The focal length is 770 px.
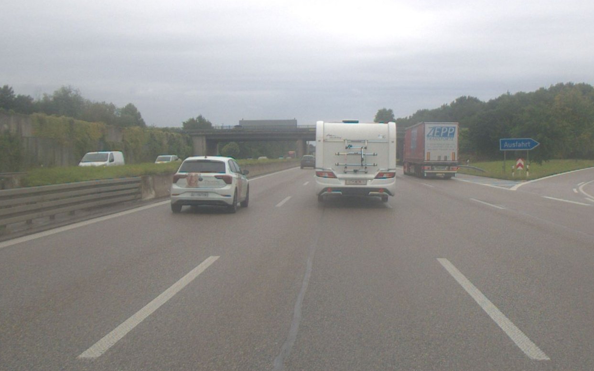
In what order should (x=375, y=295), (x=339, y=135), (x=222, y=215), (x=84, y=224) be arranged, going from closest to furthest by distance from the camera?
(x=375, y=295) < (x=84, y=224) < (x=222, y=215) < (x=339, y=135)

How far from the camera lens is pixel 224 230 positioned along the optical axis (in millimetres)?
16207

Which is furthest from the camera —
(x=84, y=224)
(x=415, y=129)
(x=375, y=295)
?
(x=415, y=129)

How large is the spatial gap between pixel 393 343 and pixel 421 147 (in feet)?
169

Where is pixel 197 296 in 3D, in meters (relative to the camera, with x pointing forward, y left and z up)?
(8.64, 1.09, -1.16)

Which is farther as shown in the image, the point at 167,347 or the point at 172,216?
the point at 172,216

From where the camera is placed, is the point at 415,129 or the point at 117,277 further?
the point at 415,129

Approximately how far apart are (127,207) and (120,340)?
55.6ft

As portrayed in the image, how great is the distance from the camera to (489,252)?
1256cm

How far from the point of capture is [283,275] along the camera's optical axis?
10.1 metres

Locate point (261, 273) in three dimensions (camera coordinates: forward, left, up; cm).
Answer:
(1041, 47, -111)

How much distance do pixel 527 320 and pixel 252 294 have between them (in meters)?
3.08

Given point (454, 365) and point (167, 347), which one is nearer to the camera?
point (454, 365)

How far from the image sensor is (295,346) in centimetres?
633

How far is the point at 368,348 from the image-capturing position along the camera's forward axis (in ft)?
20.6

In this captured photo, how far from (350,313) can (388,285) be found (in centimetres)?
179

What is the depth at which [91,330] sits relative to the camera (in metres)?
6.98

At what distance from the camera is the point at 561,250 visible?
12713 millimetres

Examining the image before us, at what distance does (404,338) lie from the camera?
6.64m

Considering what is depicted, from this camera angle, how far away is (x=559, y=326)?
7044 millimetres

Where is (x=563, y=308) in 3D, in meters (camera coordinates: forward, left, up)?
(7.92, -2.77, -1.22)

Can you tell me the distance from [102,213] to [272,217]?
4.80 metres

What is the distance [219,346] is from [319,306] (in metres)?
1.96
